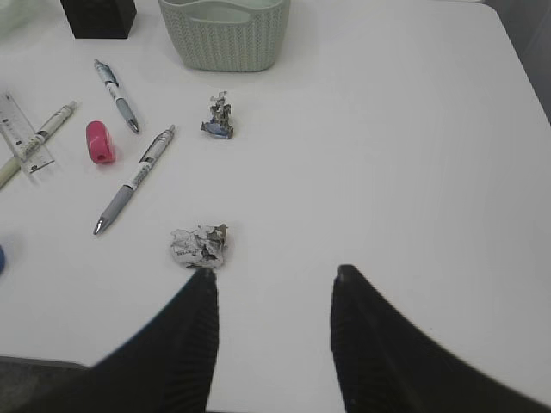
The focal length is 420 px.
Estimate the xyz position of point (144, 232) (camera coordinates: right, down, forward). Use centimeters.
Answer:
(-12.3, 4.0, 39.2)

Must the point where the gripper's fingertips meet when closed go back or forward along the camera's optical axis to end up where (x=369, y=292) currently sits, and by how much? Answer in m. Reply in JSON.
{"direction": "back", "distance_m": 0.022}

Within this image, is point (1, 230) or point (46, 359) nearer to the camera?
point (46, 359)

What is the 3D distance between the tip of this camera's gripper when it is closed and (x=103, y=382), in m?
0.060

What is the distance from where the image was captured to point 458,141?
469 millimetres

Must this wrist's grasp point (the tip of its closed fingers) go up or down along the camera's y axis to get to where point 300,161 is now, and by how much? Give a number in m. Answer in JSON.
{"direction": "up", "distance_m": 0.056}

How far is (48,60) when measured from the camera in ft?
1.802

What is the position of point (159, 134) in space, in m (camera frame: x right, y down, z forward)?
(-0.130, -0.061, 0.468)

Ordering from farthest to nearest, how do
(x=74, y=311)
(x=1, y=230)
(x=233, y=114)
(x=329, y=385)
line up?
(x=233, y=114) > (x=1, y=230) > (x=74, y=311) > (x=329, y=385)

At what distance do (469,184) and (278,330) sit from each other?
0.246m

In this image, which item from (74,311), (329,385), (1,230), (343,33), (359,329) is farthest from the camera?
(343,33)

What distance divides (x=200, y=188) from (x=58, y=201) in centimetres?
13.5

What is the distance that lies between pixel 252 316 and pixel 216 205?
0.386ft

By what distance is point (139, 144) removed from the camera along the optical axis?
46.1 cm

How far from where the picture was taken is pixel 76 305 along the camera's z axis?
349mm

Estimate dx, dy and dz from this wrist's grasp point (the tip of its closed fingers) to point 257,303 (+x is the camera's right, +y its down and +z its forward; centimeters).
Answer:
(-1.5, 6.9, 23.1)

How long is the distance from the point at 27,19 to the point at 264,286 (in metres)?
0.540

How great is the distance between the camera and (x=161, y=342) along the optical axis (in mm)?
80

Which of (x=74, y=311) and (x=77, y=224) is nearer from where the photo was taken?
(x=74, y=311)

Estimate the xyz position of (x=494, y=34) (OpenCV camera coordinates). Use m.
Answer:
(0.306, -0.218, 0.599)

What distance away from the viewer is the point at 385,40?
588mm

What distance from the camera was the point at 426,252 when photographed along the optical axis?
15.09 inches

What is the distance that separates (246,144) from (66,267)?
211mm

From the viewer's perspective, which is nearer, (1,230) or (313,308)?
(313,308)

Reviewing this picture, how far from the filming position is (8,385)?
1.150 ft

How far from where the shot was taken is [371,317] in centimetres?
8.8

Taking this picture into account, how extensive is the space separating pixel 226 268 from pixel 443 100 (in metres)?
0.332
